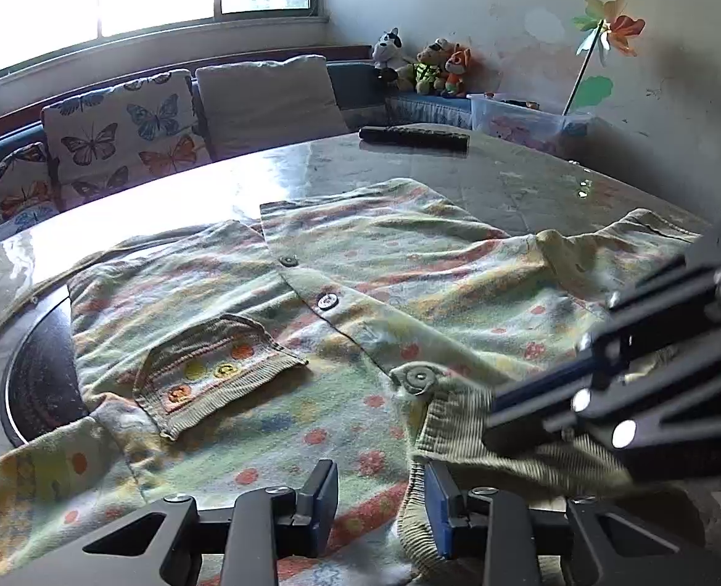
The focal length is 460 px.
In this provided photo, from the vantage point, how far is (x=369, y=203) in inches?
16.78

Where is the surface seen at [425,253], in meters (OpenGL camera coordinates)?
(0.048, 0.030, -0.340)

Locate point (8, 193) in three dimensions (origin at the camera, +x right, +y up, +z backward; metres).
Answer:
(-1.281, 0.420, -1.287)

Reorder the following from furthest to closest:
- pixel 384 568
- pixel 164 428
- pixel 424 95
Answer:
pixel 424 95 → pixel 164 428 → pixel 384 568

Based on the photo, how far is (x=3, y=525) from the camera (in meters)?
0.140

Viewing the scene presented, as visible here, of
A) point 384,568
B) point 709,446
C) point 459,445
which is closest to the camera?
point 709,446

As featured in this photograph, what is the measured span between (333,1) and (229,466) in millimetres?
3092

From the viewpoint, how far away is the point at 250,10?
2.447 metres

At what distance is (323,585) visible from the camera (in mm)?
134

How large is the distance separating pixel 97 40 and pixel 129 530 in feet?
9.351

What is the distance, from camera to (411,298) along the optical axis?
0.950ft

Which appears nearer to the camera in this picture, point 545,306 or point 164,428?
point 164,428

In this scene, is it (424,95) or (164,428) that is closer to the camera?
(164,428)

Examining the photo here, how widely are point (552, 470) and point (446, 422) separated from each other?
0.051 meters

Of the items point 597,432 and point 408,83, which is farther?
point 408,83

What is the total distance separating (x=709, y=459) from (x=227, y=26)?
9.668 ft

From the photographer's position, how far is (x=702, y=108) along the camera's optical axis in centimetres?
116.7

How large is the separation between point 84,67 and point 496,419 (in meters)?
2.685

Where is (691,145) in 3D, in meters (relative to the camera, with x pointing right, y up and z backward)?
(1.149, 0.576, -1.262)

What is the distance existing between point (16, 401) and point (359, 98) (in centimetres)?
217.9

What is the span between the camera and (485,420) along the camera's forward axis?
0.173 meters

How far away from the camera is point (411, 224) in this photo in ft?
1.247

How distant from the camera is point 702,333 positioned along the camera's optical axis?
0.138 m
